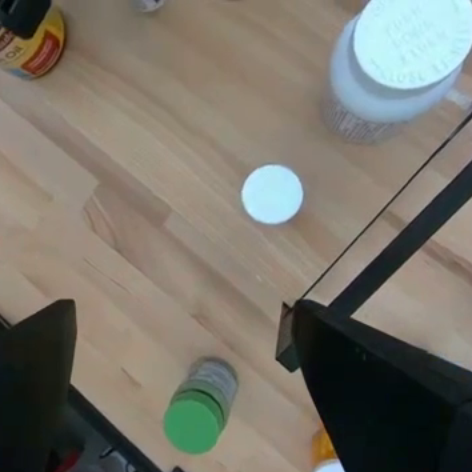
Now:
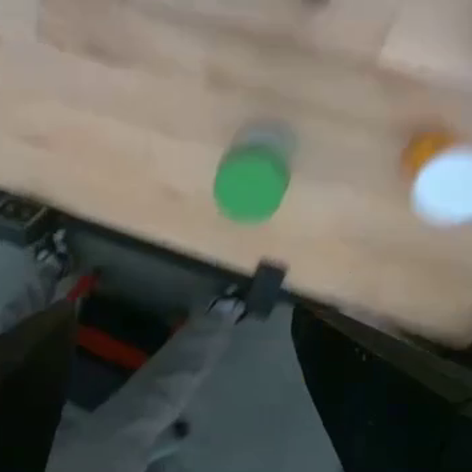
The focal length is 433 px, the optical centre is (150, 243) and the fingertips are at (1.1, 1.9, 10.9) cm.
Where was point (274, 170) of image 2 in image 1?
[215, 417]
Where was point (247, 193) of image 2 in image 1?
[189, 429]
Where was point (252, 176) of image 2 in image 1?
[196, 420]
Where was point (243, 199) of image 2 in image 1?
[184, 432]
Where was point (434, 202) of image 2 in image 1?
out of view
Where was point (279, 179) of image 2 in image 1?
[217, 425]
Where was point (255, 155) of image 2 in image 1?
[203, 402]
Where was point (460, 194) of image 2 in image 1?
out of view
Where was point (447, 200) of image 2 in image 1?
out of view
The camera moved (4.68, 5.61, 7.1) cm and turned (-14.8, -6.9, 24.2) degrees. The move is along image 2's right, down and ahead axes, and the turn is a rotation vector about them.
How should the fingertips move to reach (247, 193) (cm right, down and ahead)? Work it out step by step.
Match in image 1: (189, 429)
Lens distortion: small
Without the rotation = (189, 429) rotated by (14.8, 6.9, -24.2) degrees = (285, 272)
Disparity in y = 272 - 193 = 79 px
Pixels from centre = 272 - 243 = 29 px
Depth = (focal length × move down - pixels from centre × move ahead) / disparity = (433 × 5.61 - 29 × 7.1) / 79 = (2429.13 - 205.9) / 79 = 2223.23 / 79 = 28.1 cm
Right of the camera = (x - centre x) × depth / focal length = (247 - 150) × 28.1 / 433 = 6.3 cm
Down from the camera = (y - centre y) × depth / focal length = (193 - 243) × 28.1 / 433 = -3.2 cm
Offset = (right, down, depth) - fingertips = (6.3, -3.2, 28.1) - (1.1, 1.9, 10.9) = (5.2, -5.1, 17.2) cm
Would the fingertips close on that exact spot? no
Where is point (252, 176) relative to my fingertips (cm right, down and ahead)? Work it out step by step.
Match in image 1: (196, 420)
Lens distortion: small
Without the rotation = (196, 420) rotated by (14.8, 6.9, -24.2) degrees = (288, 262)
Disparity in y = 262 - 176 = 86 px
Pixels from centre = 262 - 243 = 19 px
Depth = (focal length × move down - pixels from centre × move ahead) / disparity = (433 × 5.61 - 19 × 7.1) / 86 = (2429.13 - 134.9) / 86 = 2294.23 / 86 = 26.7 cm
Right of the camera = (x - centre x) × depth / focal length = (252 - 150) × 26.7 / 433 = 6.3 cm
Down from the camera = (y - centre y) × depth / focal length = (176 - 243) × 26.7 / 433 = -4.1 cm
Offset = (right, down, depth) - fingertips = (6.3, -4.1, 26.7) - (1.1, 1.9, 10.9) = (5.2, -6.0, 15.8) cm
Would the fingertips close on that exact spot? no
